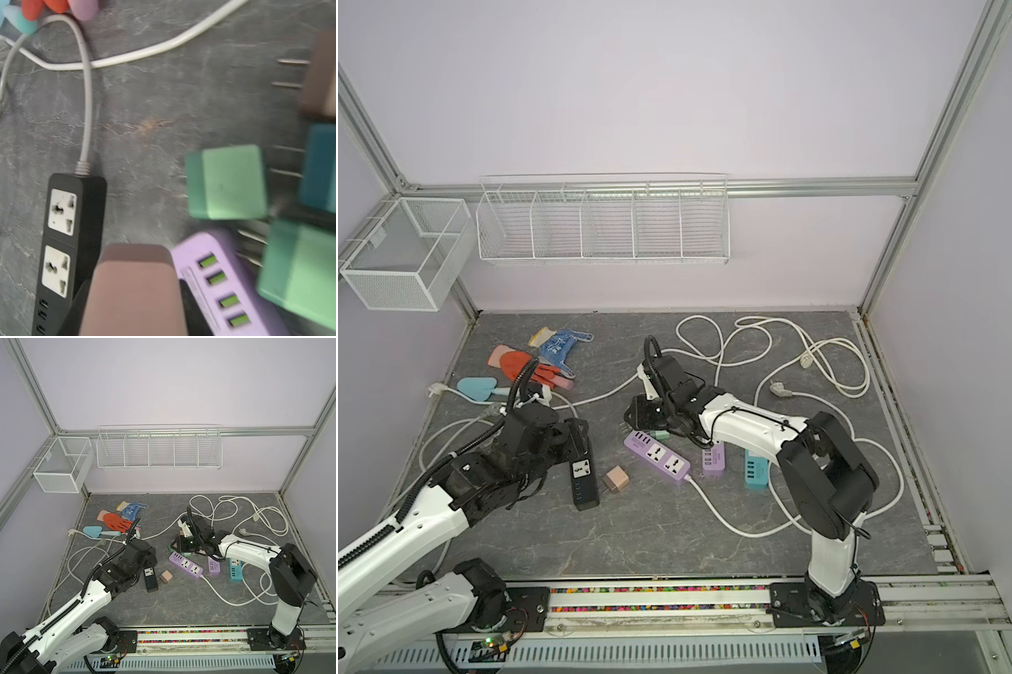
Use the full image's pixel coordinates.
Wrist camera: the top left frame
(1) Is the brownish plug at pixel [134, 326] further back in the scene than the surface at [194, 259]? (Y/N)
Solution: N.
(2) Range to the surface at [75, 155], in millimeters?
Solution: ~257 millimeters.
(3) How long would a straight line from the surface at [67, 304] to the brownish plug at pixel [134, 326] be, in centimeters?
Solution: ~18.5 centimeters.
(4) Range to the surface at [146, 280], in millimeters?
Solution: ~74 millimeters.
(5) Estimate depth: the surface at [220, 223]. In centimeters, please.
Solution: ~18.7 centimeters.
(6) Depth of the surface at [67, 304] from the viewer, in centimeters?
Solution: ~21.1 centimeters.
